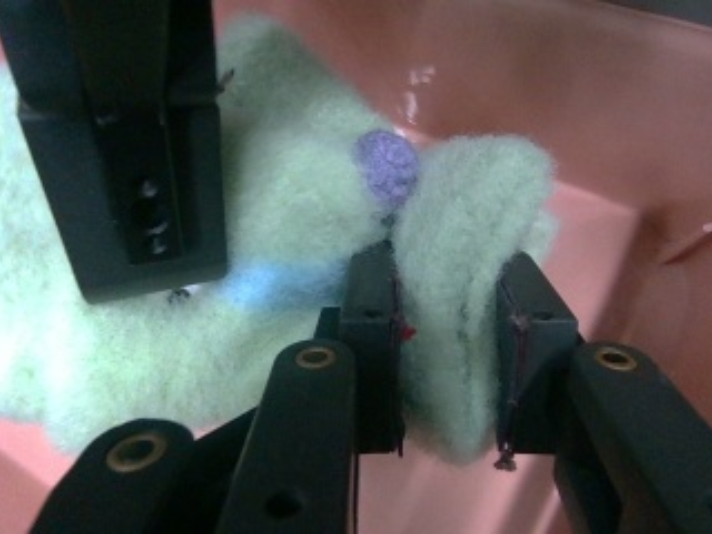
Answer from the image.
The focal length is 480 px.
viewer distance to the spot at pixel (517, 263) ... 9cm.
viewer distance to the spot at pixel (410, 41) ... 13cm.
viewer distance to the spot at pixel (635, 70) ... 9cm.
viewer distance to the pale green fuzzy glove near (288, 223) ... 8cm.
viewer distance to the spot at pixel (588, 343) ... 7cm.
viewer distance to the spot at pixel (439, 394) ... 8cm.
